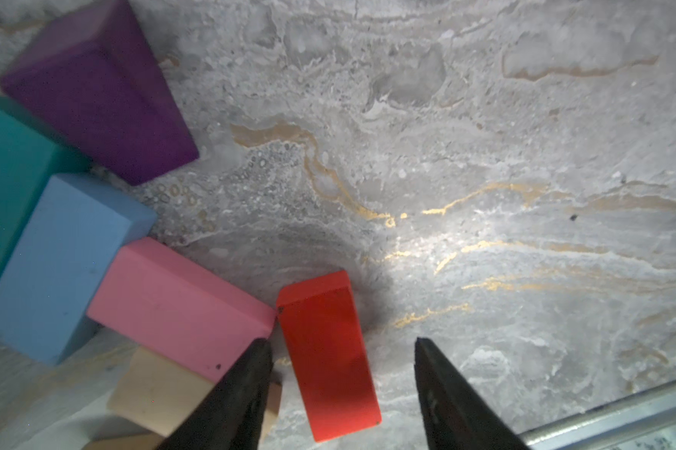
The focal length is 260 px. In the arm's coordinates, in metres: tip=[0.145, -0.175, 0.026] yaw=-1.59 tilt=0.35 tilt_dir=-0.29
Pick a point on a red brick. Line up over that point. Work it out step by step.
Red brick: pixel (327, 357)
Going straight down, the gripper lands at: (342, 345)
Gap right in the image ≈ -0.007 m
Gap up in the image ≈ -0.005 m
Image right, in the arm's axes = (cos(yaw), sin(yaw)) = (cos(-1.59), sin(-1.59)) = (-0.019, -1.000)
Image up, in the arm's axes = (-sin(yaw), cos(yaw)) = (1.000, -0.019)
Move = gap right × image right + gap up × image up = -0.007 × (-0.019, -1.000) + (-0.005) × (1.000, -0.019) = (-0.005, 0.007) m
Goal = tip + move = (0.145, -0.175) + (-0.005, 0.007) = (0.140, -0.168) m
Distance to move = √((-0.005)² + 0.007²) = 0.009 m
Lined up before the move (within 0.02 m)? 0.009 < 0.02, so yes
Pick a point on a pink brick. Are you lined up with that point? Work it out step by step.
Pink brick: pixel (181, 309)
Going straight down, the gripper lands at: (342, 345)
Gap right in the image ≈ -0.059 m
Gap up in the image ≈ 0.016 m
Image right, in the arm's axes = (cos(yaw), sin(yaw)) = (cos(-1.59), sin(-1.59)) = (-0.019, -1.000)
Image up, in the arm's axes = (-sin(yaw), cos(yaw)) = (1.000, -0.019)
Move = gap right × image right + gap up × image up = -0.059 × (-0.019, -1.000) + 0.016 × (1.000, -0.019) = (0.017, 0.059) m
Goal = tip + move = (0.145, -0.175) + (0.017, 0.059) = (0.162, -0.116) m
Distance to move = √(0.017² + 0.059²) = 0.061 m
Lined up (within 0.02 m)? 0.061 ≥ 0.02, so no
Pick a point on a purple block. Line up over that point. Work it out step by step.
Purple block: pixel (101, 87)
Going straight down, the gripper lands at: (342, 345)
Gap right in the image ≈ -0.071 m
Gap up in the image ≈ 0.086 m
Image right, in the arm's axes = (cos(yaw), sin(yaw)) = (cos(-1.59), sin(-1.59)) = (-0.019, -1.000)
Image up, in the arm's axes = (-sin(yaw), cos(yaw)) = (1.000, -0.019)
Move = gap right × image right + gap up × image up = -0.071 × (-0.019, -1.000) + 0.086 × (1.000, -0.019) = (0.087, 0.069) m
Goal = tip + move = (0.145, -0.175) + (0.087, 0.069) = (0.232, -0.106) m
Distance to move = √(0.087² + 0.069²) = 0.111 m
Lined up before the move (within 0.02 m)? 0.111 ≥ 0.02, so no
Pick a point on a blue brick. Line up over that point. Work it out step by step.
Blue brick: pixel (62, 262)
Going straight down, the gripper lands at: (342, 345)
Gap right in the image ≈ -0.097 m
Gap up in the image ≈ 0.034 m
Image right, in the arm's axes = (cos(yaw), sin(yaw)) = (cos(-1.59), sin(-1.59)) = (-0.019, -1.000)
Image up, in the arm's axes = (-sin(yaw), cos(yaw)) = (1.000, -0.019)
Move = gap right × image right + gap up × image up = -0.097 × (-0.019, -1.000) + 0.034 × (1.000, -0.019) = (0.036, 0.096) m
Goal = tip + move = (0.145, -0.175) + (0.036, 0.096) = (0.181, -0.079) m
Distance to move = √(0.036² + 0.096²) = 0.103 m
Lined up before the move (within 0.02 m)? 0.103 ≥ 0.02, so no
